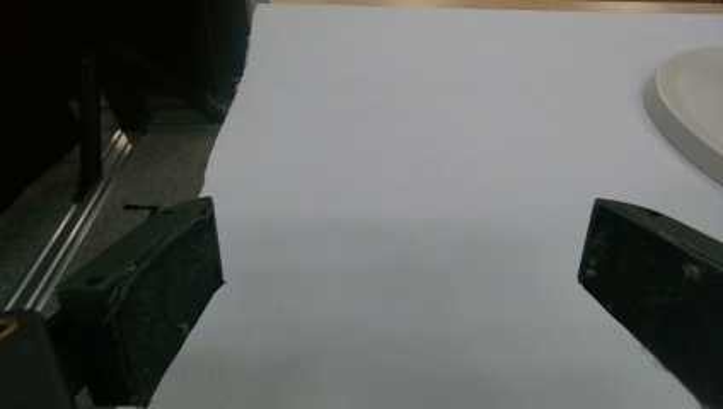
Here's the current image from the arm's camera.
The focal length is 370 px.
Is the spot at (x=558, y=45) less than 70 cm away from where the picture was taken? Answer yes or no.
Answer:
Yes
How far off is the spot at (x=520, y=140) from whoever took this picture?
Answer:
21.5 cm
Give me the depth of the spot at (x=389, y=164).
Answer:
19.4 cm
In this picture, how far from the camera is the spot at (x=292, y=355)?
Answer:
12.9 cm
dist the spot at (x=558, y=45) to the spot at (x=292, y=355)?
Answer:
31.1 cm
